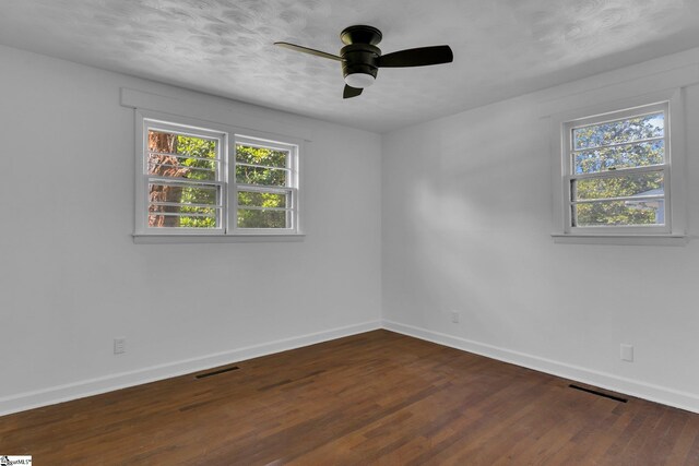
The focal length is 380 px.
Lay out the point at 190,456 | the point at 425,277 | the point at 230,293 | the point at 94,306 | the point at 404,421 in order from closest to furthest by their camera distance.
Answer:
the point at 190,456, the point at 404,421, the point at 94,306, the point at 230,293, the point at 425,277

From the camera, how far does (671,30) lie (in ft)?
8.34

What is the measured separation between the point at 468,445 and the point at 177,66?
3.44 m

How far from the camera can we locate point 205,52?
9.32 ft

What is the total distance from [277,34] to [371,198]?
287cm

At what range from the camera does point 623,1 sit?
7.30 feet

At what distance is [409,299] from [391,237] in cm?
85

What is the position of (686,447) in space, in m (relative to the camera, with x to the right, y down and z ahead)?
(2.03, 1.29, 2.31)

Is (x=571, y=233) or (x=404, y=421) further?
(x=571, y=233)

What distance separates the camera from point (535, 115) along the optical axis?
3699 millimetres

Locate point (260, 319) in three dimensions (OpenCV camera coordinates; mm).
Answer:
(-946, 917, 4090)

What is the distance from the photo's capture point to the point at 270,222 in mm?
4262

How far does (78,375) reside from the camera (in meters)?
3.02

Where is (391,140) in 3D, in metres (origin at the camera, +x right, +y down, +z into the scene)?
(0.56, -1.24, 5.16)

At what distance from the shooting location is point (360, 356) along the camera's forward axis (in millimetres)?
4031

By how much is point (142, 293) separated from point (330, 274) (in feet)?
6.86

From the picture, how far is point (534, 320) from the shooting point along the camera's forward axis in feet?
12.1

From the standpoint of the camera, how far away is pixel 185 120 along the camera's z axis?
359 cm

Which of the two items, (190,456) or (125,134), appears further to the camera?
(125,134)

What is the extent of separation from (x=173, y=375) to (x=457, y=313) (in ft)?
9.75

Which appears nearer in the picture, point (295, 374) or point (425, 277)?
point (295, 374)

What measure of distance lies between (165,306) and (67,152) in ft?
4.86

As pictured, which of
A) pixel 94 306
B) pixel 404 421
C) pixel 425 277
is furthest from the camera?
pixel 425 277
